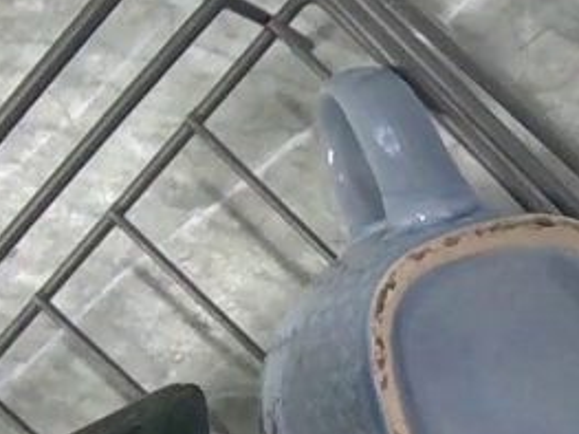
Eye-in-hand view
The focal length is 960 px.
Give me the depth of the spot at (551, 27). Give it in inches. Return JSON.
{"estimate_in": 8.7}
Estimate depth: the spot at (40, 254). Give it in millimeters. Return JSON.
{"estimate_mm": 275}
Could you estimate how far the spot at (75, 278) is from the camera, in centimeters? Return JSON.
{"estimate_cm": 27.3}
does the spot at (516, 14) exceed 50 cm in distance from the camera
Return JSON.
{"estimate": false}
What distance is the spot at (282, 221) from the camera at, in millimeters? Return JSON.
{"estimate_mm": 251}
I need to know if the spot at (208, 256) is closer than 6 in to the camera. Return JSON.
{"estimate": false}
